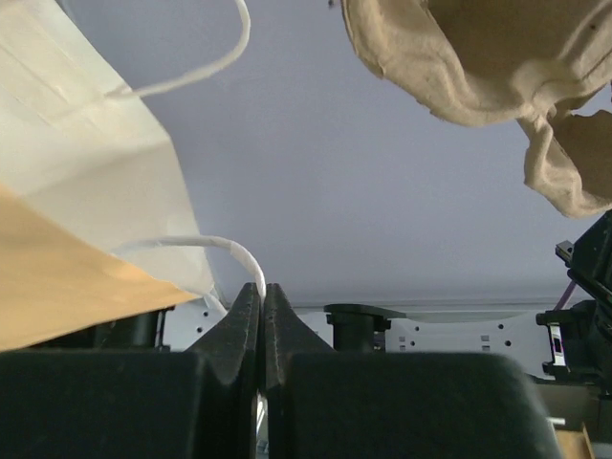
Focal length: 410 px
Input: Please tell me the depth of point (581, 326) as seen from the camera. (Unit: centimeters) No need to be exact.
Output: 38 centimeters or so.
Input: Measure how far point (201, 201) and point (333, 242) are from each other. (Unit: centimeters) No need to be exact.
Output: Roughly 24 centimeters in a straight line.
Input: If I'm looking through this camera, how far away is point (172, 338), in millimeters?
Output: The camera is 415 millimeters from point (172, 338).
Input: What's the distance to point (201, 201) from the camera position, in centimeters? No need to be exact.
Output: It's about 72 centimeters away.
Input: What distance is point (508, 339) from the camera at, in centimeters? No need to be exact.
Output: The depth is 43 centimeters.
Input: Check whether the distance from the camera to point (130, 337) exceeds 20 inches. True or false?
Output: False
